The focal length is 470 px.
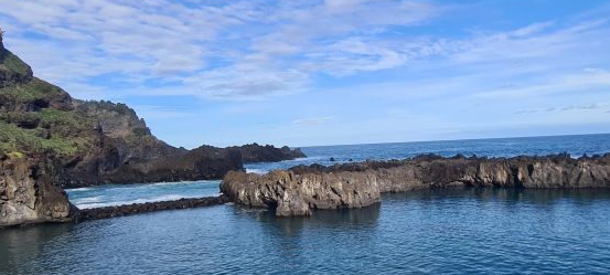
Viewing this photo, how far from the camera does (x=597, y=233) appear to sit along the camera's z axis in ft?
112

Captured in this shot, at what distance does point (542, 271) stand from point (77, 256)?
35160mm

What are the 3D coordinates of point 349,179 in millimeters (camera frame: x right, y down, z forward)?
(5869, 5387, 60270)

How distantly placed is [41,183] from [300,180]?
101 feet

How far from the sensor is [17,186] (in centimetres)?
5976

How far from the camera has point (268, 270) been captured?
106ft

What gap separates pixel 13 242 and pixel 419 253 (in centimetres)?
3857

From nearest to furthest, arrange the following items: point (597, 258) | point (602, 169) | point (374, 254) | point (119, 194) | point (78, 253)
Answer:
point (597, 258), point (374, 254), point (78, 253), point (602, 169), point (119, 194)

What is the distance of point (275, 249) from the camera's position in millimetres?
38745

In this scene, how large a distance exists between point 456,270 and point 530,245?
832 cm

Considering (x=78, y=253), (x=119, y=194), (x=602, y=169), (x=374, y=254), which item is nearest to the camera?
(x=374, y=254)

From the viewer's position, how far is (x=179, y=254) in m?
39.4

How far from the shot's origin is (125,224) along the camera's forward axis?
187 feet

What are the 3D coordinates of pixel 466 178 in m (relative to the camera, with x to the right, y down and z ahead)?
(27.06, 6.83, 75.89)

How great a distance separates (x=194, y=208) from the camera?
6789cm

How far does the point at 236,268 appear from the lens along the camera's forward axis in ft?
110

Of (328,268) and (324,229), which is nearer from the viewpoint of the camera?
(328,268)

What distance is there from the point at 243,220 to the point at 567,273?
37285mm

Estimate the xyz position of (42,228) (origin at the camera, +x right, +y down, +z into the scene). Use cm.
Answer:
(-2806, 1006, 5747)

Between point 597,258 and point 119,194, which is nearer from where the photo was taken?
point 597,258

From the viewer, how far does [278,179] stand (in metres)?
60.5

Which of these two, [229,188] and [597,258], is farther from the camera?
[229,188]

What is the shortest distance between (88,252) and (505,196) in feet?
159
